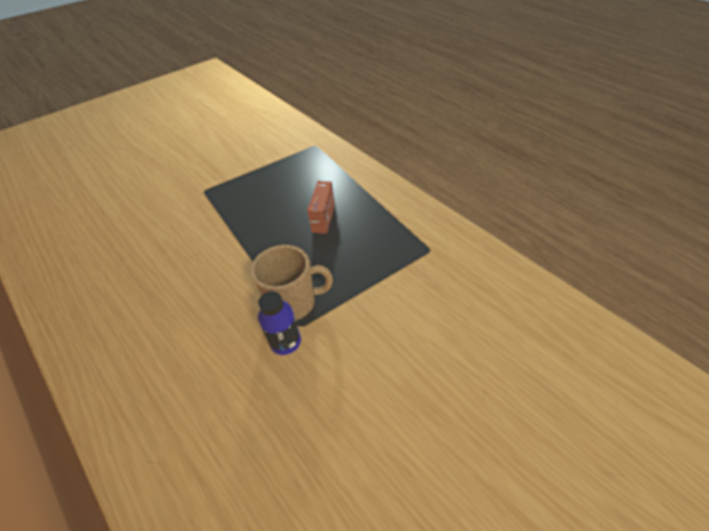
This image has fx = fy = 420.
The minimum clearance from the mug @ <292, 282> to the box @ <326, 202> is 11.4cm.
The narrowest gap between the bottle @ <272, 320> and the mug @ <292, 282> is 0.6cm.
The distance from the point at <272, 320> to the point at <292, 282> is 6.0cm.
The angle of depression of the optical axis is 49 deg.
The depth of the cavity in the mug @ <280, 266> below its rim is 8.4cm.
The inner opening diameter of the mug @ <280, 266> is 7.1cm.
